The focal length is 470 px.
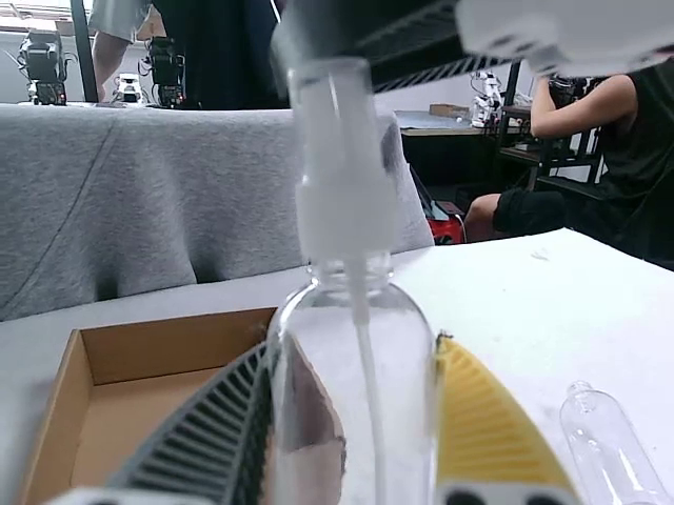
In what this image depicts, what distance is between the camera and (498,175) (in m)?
1.956

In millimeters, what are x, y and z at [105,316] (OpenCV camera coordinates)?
(-215, 58, 441)

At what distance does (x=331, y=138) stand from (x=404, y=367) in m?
0.053

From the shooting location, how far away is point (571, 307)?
0.494 m

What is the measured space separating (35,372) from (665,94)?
1430 mm

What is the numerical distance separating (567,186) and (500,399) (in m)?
1.603

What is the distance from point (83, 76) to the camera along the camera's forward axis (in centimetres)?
115.4

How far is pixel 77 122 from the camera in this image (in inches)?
14.93

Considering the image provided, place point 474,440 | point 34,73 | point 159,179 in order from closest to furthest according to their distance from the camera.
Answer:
point 474,440, point 159,179, point 34,73

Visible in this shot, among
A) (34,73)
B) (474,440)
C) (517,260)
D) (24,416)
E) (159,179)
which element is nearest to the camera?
(474,440)

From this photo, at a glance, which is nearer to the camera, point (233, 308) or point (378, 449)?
point (378, 449)

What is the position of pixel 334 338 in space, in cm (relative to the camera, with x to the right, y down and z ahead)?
(-0.1, 1.9, 10.5)

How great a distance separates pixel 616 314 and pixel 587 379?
0.448 ft

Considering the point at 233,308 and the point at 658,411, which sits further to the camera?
the point at 233,308

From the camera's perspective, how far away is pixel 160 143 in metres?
0.408

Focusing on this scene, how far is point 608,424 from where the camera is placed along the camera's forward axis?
0.337 meters

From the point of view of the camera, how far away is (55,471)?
24.7 centimetres

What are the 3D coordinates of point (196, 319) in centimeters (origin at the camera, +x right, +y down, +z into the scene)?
(-10.7, 5.0, 35.9)

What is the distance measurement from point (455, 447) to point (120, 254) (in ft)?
1.334

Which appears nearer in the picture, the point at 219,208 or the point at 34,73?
the point at 219,208

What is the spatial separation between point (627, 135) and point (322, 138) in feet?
4.849

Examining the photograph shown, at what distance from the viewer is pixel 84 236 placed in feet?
1.347

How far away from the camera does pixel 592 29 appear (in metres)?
0.081
